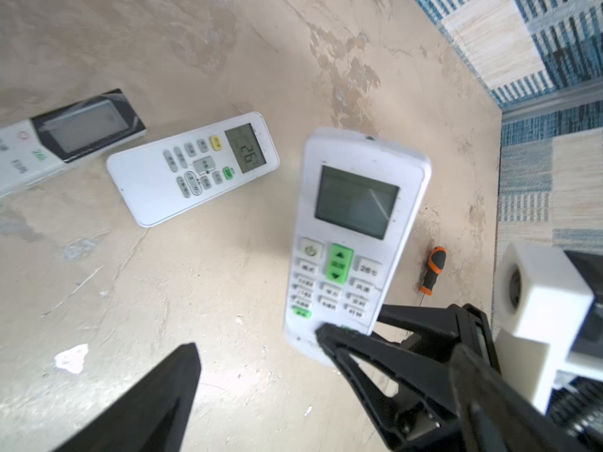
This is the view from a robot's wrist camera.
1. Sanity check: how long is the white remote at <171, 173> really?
0.128 m.
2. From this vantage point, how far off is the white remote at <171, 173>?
0.205 m.
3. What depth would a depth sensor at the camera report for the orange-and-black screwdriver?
0.435 m.
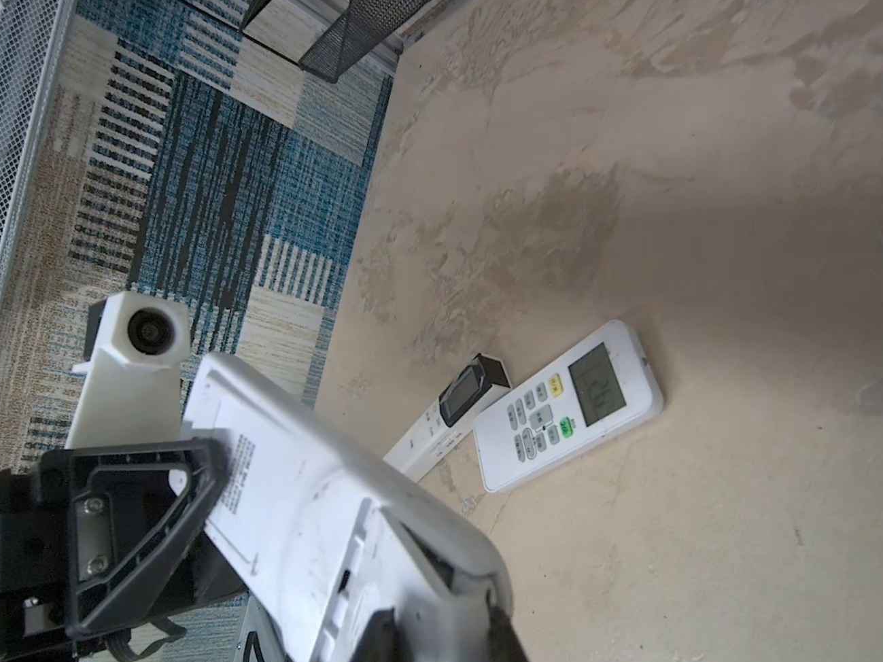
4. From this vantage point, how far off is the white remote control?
0.259 m.
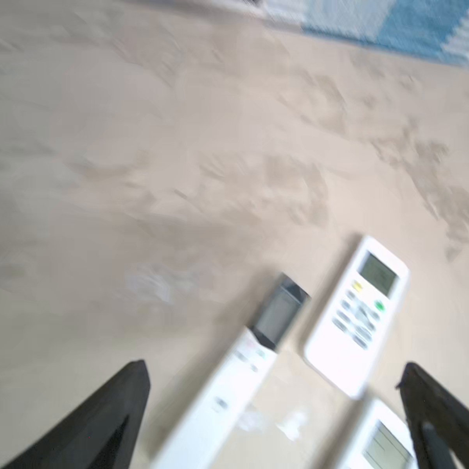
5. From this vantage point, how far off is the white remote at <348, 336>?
0.222 m.
